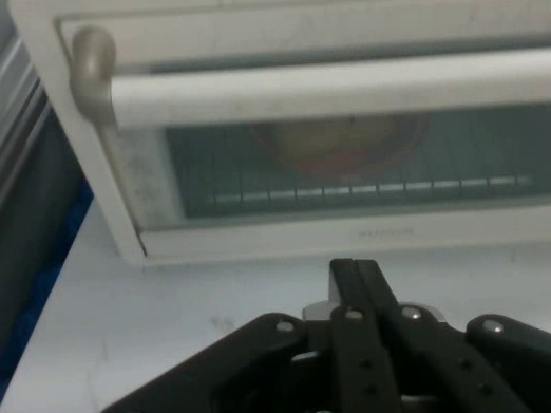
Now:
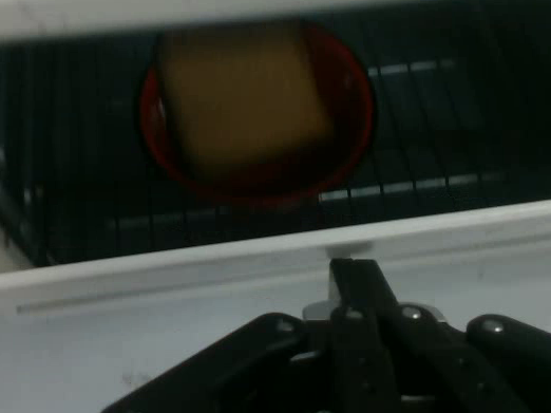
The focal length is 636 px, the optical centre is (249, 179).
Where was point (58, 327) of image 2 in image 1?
[160, 277]
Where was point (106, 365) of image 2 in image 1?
[197, 308]
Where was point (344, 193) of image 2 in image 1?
[398, 185]
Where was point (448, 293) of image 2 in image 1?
[483, 270]
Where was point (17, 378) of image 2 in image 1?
[127, 313]
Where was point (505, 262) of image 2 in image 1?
[533, 249]
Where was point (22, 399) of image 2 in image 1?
[130, 329]
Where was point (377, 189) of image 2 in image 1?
[426, 183]
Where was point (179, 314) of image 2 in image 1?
[258, 273]
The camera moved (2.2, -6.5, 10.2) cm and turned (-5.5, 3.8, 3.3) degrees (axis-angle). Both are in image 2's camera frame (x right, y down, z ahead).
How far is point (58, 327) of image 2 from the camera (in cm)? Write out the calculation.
Same point in image 1: (160, 277)
Lens distortion: small
Without the rotation = (160, 277) rotated by (5.5, -3.8, -3.3) degrees = (122, 222)
Parallax in y = 222 - 327 = -105 px
Pixels from centre = 222 - 179 = 43 px
Depth = (focal length × move down - pixels from centre × move ahead) / parallax = (636 × (-6.5) - 43 × 10.2) / (-105) = (-4134 - 438.6) / (-105) = -4572.6 / (-105) = 43.5 cm
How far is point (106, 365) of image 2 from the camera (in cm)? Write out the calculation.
Same point in image 1: (197, 308)
Lens distortion: small
Without the rotation = (197, 308) rotated by (5.5, -3.8, -3.3) degrees = (161, 250)
Parallax in y = 250 - 365 = -115 px
Pixels from centre = 250 - 179 = 71 px
Depth = (focal length × move down - pixels from centre × move ahead) / parallax = (636 × (-6.5) - 71 × 10.2) / (-115) = (-4134 - 724.2) / (-115) = -4858.2 / (-115) = 42.2 cm
